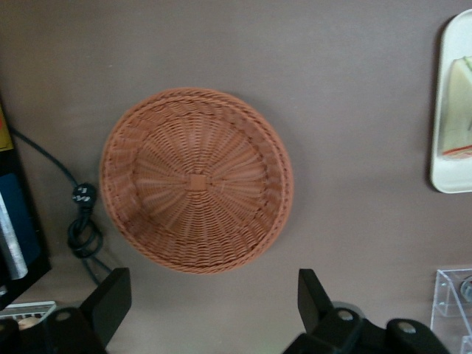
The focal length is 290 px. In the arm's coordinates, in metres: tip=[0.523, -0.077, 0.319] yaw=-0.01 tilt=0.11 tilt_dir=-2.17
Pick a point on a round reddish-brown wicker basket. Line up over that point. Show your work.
Round reddish-brown wicker basket: at (197, 180)
Going straight down, the gripper lands at: (240, 165)
Gap right in the picture: about -0.071 m
Gap up in the picture: about -0.025 m
Picture right, in the arm's axes = (cos(yaw), sin(yaw)) = (cos(-0.01), sin(-0.01)) = (1.000, -0.010)
Picture up, in the arm's axes = (-sin(yaw), cos(yaw)) = (0.010, 1.000)
Move = gap right * picture right + gap up * picture up = -0.071 * (1.000, -0.010) + (-0.025) * (0.010, 1.000) = (-0.071, -0.024) m
Target = tip + move = (0.523, -0.077) + (-0.071, -0.024) = (0.452, -0.101) m
Distance to move = sqrt((-0.071)^2 + (-0.024)^2) = 0.075 m
Lined up before moving (within 0.02 m)? 0.075 >= 0.02, so no
